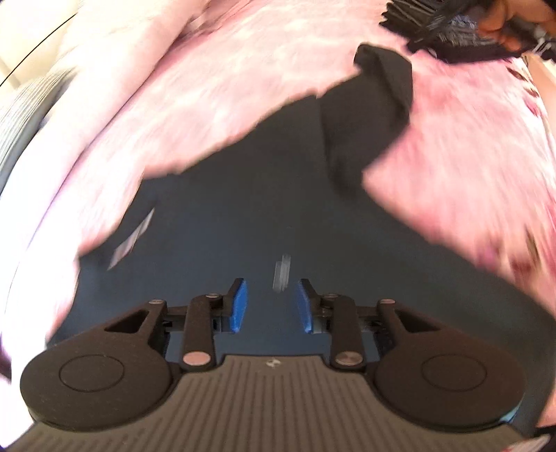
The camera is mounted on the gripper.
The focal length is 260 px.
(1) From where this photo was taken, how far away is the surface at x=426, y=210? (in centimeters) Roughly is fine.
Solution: 26 cm
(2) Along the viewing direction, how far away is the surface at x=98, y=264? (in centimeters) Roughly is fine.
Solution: 31 cm
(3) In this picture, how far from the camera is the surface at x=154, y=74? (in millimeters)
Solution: 498 mm
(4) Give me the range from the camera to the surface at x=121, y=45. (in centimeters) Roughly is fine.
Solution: 39 cm
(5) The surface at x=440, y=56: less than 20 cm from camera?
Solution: No
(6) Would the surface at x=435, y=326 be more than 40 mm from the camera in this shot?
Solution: Yes
